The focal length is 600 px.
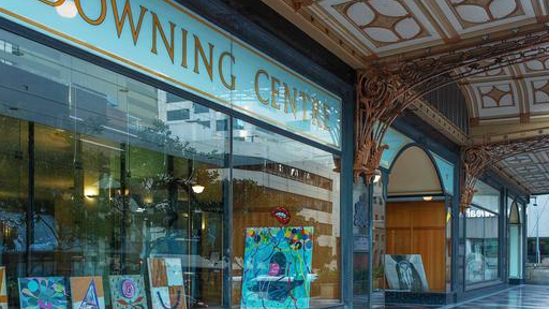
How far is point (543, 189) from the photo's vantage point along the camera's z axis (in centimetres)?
2619

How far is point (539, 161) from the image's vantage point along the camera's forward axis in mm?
18770

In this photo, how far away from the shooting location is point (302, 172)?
8.36 m

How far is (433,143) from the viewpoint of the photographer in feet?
44.2

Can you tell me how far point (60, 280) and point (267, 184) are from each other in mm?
2871

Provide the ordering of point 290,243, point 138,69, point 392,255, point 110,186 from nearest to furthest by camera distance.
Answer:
1. point 138,69
2. point 110,186
3. point 290,243
4. point 392,255

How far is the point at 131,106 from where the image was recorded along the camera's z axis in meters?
6.14

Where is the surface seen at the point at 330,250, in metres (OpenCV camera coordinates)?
(0.83, 1.41, 8.80)

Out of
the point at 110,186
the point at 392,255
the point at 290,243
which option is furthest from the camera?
the point at 392,255

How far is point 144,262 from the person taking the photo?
6.69 m

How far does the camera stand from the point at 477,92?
13.6m

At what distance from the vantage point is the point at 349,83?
9173 mm

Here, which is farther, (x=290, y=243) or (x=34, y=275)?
(x=290, y=243)

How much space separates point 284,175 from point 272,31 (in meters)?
1.95

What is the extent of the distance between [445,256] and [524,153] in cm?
443

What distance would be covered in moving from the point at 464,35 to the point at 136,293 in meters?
5.33

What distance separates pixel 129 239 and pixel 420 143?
25.1ft

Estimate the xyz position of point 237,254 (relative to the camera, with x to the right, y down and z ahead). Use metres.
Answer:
(-0.44, 1.19, 7.15)

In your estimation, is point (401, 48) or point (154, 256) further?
point (401, 48)

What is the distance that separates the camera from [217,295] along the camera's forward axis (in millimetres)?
6862

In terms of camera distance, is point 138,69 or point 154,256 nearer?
point 138,69

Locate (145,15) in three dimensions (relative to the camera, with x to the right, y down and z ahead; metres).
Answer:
(-1.20, -1.29, 5.58)

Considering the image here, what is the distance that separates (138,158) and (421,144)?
754 cm
